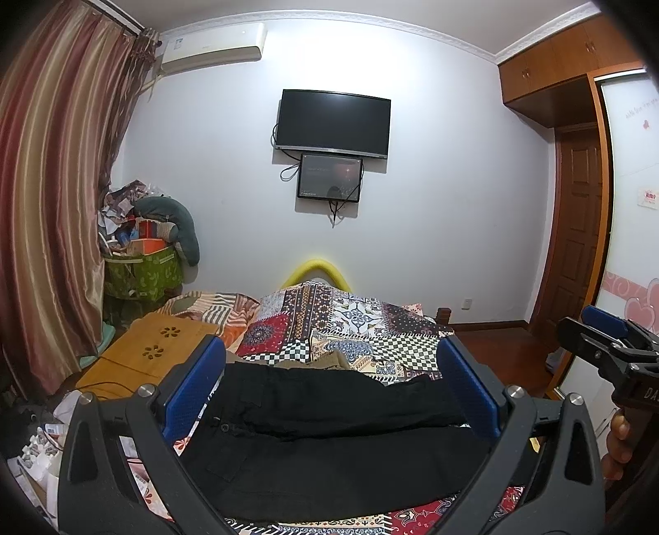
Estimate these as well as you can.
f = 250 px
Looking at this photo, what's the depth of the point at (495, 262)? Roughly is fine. 1.8 m
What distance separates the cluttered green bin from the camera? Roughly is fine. 1.2 m
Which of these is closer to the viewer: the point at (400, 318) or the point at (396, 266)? The point at (400, 318)
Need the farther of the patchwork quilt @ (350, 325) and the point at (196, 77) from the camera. The point at (196, 77)
